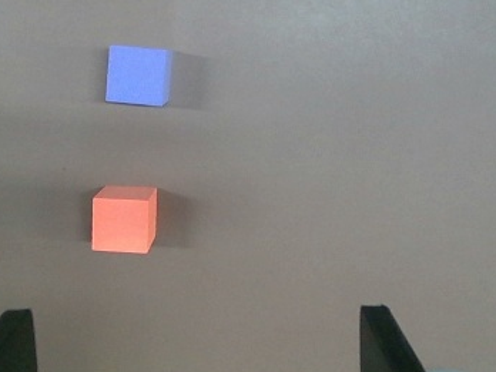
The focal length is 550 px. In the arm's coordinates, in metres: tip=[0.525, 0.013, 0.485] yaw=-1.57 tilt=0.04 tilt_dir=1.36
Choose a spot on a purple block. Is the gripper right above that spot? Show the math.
Purple block: at (138, 74)
Going straight down, the gripper lands at: (237, 122)
Offset right in the picture: about -0.100 m
Offset up in the picture: about 0.060 m
Picture right, in the arm's axes = (cos(yaw), sin(yaw)) = (cos(-1.57), sin(-1.57)) = (0.001, -1.000)
Picture up, in the arm's axes = (-sin(yaw), cos(yaw)) = (1.000, 0.001)
Move = offset right * picture right + offset up * picture up = -0.100 * (0.001, -1.000) + 0.060 * (1.000, 0.001) = (0.060, 0.100) m
New position = tip + move = (0.525, 0.013) + (0.060, 0.100) = (0.585, 0.113) m
Length of the move = sqrt(0.060^2 + 0.100^2) = 0.117 m
Lined up (within 0.02 m)? 0.117 >= 0.02, so no
